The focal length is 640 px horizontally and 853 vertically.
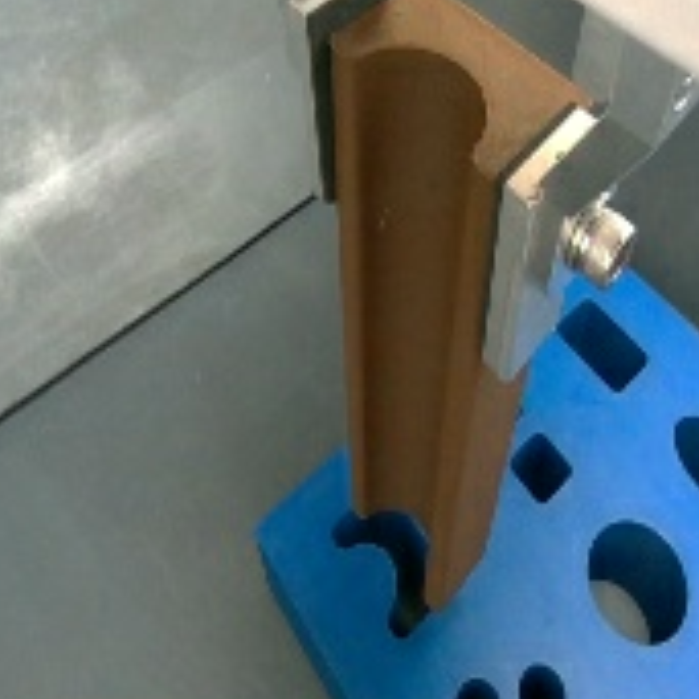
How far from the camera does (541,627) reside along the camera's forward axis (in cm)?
25.9

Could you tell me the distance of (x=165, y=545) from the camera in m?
0.342

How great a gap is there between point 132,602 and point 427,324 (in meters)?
0.226

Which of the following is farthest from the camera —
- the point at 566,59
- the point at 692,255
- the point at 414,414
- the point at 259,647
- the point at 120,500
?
the point at 566,59

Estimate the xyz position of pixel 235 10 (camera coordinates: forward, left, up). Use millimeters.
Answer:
(439, 76, 171)

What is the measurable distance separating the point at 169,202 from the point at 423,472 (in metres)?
0.268

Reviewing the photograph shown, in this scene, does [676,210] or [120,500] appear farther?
[676,210]

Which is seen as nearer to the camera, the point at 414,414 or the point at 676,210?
the point at 414,414

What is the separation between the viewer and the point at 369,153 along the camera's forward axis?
14.3 centimetres

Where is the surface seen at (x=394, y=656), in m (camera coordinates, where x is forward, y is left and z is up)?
(0.258, -0.019, -0.094)

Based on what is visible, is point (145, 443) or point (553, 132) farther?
point (145, 443)

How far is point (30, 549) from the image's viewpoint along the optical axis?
1.132ft

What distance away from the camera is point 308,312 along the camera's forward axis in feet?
1.355

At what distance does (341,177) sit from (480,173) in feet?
0.143

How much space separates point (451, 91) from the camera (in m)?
0.130

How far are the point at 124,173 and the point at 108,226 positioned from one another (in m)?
0.027

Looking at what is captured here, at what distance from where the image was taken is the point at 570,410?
1.013 feet

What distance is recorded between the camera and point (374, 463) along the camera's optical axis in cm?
22.4

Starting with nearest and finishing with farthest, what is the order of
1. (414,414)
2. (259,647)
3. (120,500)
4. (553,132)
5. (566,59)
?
(553,132)
(414,414)
(259,647)
(120,500)
(566,59)

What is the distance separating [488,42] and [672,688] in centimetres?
21.4

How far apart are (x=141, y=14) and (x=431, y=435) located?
321 millimetres

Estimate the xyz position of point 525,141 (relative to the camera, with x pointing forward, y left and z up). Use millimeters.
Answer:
(112, -31, 28)

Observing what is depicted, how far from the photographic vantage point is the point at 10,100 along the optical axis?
1.265ft
